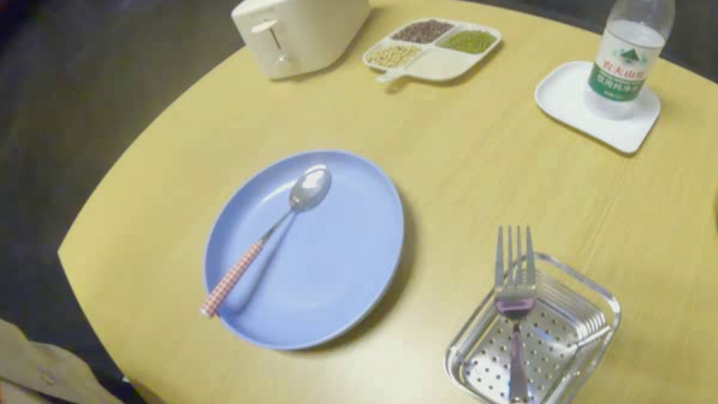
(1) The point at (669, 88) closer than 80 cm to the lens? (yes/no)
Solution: yes
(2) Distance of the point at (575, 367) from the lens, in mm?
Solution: It's 239 mm away.
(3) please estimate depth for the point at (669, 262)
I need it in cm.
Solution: Roughly 26.7 cm from the viewpoint.
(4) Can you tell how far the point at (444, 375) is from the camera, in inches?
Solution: Its depth is about 11.3 in.
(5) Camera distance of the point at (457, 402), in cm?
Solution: About 26.9 cm from the camera.
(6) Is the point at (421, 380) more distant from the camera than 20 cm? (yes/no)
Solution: yes
